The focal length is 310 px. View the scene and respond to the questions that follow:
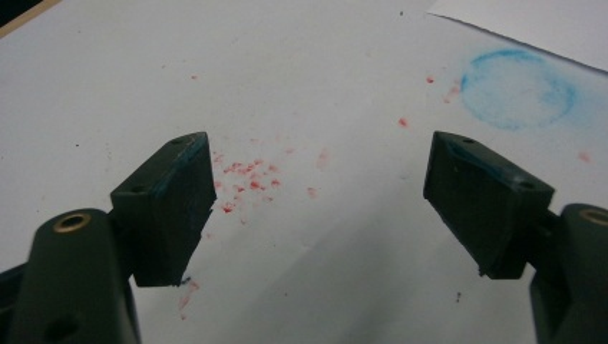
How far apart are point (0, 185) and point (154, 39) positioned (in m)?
0.139

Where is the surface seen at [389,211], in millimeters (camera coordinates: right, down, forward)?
(35, 16, 129)

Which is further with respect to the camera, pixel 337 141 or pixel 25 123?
pixel 25 123

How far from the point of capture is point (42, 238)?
66mm

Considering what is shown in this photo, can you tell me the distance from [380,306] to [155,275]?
0.077 metres

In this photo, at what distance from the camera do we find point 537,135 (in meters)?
0.130

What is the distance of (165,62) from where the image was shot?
217 millimetres

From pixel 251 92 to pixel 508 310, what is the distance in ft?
0.515

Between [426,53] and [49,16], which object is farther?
[49,16]

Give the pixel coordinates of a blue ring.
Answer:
[518,89]

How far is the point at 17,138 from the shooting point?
0.701 feet

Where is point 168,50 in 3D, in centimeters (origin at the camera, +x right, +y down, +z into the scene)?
(-9.8, -8.8, 22.4)

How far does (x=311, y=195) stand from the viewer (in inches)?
5.54

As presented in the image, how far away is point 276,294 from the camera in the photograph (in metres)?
0.123

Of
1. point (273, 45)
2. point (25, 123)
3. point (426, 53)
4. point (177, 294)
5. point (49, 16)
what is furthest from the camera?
point (49, 16)

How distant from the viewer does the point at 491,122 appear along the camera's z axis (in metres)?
0.137

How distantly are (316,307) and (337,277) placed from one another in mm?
14

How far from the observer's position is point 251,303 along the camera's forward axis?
12.4 centimetres
